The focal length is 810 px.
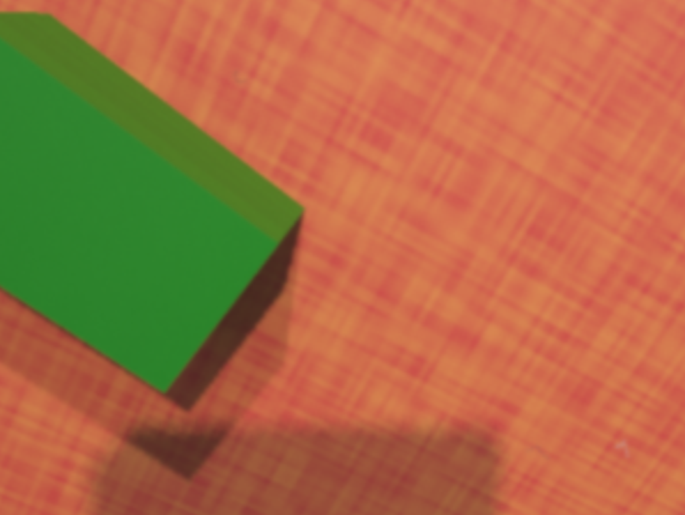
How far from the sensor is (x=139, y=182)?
0.120 metres

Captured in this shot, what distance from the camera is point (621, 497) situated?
150 millimetres

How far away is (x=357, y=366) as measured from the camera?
0.149 m

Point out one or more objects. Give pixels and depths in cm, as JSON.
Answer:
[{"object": "block", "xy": [79, 189], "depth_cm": 12.1}]

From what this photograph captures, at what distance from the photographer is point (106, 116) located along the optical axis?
4.64 inches

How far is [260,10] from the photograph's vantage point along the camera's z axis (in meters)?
0.134

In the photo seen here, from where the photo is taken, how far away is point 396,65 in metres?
0.134

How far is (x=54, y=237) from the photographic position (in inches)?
4.86

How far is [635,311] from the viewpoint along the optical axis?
13.9 cm
